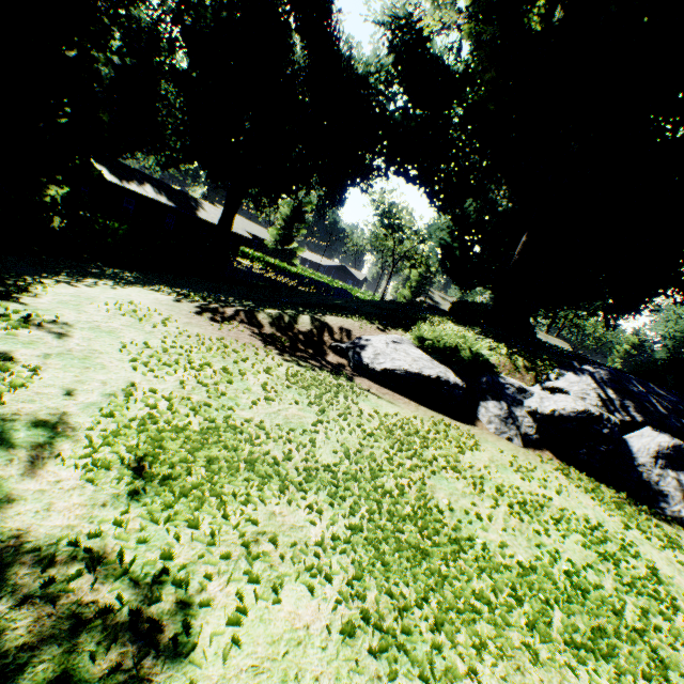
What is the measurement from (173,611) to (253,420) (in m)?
3.03

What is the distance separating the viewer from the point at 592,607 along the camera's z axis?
4.03 meters

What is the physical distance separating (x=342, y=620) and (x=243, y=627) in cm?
80

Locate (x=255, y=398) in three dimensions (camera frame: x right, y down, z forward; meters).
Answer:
(-1.52, 0.99, 6.05)

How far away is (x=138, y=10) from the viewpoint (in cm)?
2566

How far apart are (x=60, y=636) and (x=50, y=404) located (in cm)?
266

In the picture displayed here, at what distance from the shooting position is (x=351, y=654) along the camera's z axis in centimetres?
248

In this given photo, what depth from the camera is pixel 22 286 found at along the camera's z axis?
7.28 metres

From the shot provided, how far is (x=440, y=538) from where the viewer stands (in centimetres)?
416

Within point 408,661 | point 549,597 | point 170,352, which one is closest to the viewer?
point 408,661

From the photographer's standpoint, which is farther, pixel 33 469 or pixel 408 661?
pixel 33 469

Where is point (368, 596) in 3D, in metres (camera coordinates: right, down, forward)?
(0.23, 2.25, 3.03)

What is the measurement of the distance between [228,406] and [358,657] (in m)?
3.59

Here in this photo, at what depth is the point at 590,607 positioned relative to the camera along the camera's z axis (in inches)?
160

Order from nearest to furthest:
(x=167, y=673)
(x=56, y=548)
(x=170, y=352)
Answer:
(x=167, y=673)
(x=56, y=548)
(x=170, y=352)

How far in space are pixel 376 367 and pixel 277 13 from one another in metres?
32.0

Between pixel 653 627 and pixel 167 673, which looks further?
pixel 653 627

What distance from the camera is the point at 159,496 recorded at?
3191 millimetres

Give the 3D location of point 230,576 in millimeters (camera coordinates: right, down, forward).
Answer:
(-864, 1814, 2645)

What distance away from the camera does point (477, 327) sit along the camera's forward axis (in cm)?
1661

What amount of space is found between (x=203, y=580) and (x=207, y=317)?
8194 mm

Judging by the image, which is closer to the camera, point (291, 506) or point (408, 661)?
point (408, 661)

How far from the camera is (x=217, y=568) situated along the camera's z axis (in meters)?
2.73
